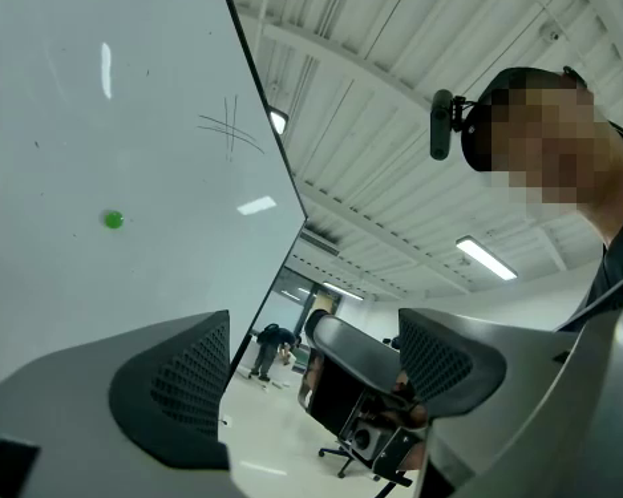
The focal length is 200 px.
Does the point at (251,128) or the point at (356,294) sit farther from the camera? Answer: the point at (356,294)
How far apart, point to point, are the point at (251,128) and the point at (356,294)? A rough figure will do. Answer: 4.2 meters
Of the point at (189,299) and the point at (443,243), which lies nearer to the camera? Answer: the point at (189,299)
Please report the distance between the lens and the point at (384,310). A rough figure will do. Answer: 4.3 meters
